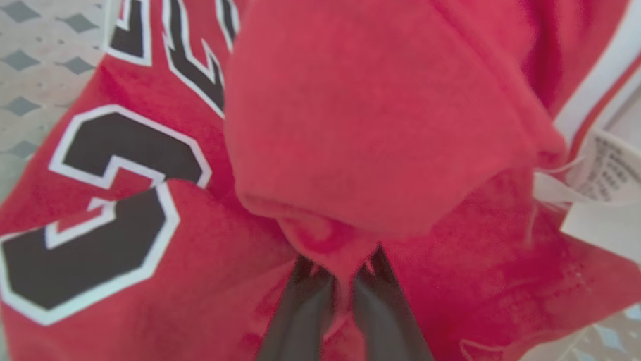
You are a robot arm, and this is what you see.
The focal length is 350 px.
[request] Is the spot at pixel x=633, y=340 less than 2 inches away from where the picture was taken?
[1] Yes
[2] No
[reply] [2]
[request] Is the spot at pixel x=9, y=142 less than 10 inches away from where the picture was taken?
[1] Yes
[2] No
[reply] [1]
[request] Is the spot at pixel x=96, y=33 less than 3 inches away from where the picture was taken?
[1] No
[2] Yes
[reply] [1]
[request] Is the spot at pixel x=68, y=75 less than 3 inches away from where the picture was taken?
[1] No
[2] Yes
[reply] [1]
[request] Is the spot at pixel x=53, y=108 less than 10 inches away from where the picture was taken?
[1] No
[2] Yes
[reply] [2]
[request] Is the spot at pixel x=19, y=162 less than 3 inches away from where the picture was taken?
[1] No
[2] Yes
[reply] [1]
